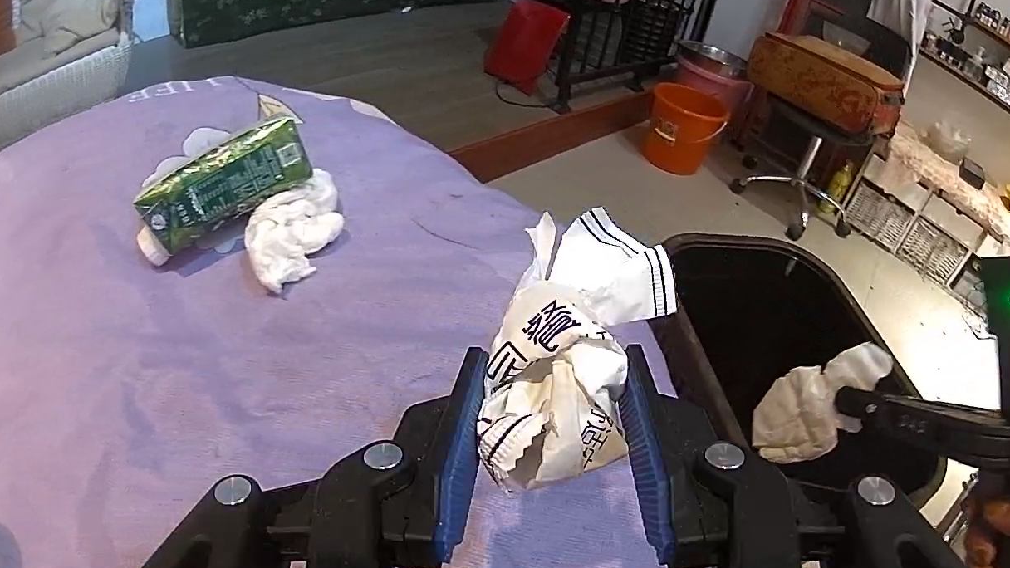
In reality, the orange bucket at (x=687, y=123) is 235 millimetres wide.
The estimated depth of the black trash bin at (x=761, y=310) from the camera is 495 millimetres.
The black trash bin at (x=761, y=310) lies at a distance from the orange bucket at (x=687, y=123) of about 1291 millimetres.
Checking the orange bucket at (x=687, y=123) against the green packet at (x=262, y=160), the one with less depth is the green packet.
